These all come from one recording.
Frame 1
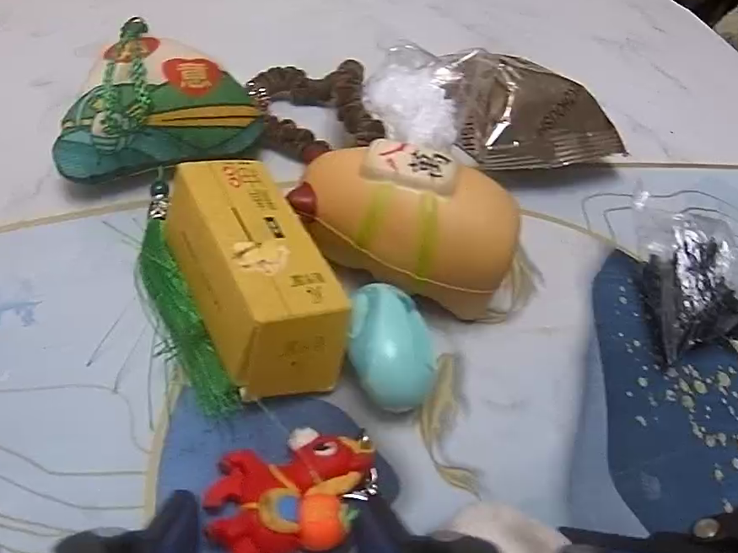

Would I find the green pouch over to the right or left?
left

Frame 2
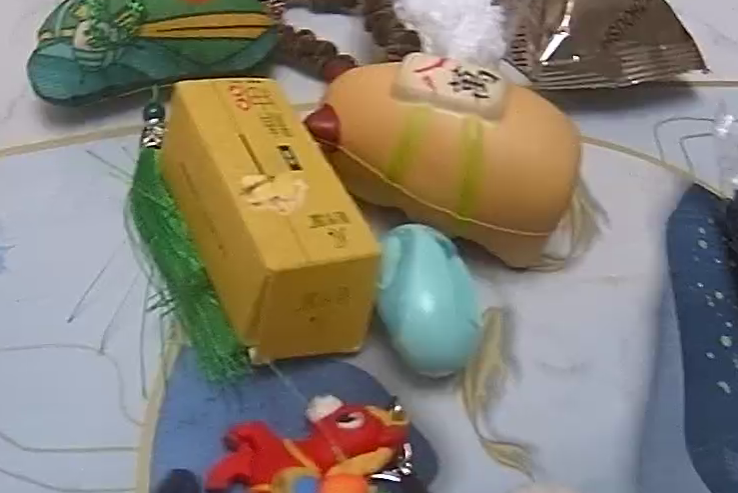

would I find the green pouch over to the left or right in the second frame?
left

